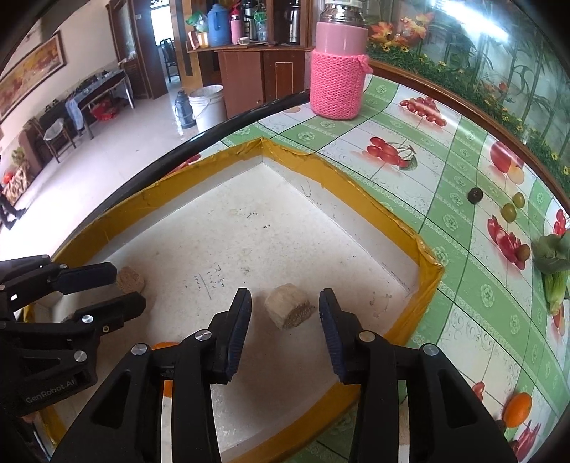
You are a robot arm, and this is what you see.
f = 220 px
Is point 210,369 located more distant from the camera compared to point 235,414?
[A] No
[B] Yes
A
Estimate how far from the lens point 387,191 is.
[A] 195 millimeters
[B] 123 millimeters
A
How far would I have to move to get from point 260,280 to point 235,414 in a straight line?
[A] 92 millimeters
[B] 42 millimeters
A
So is point 260,280 further from the camera than 100 millimeters, would you say?
[A] No
[B] Yes
B
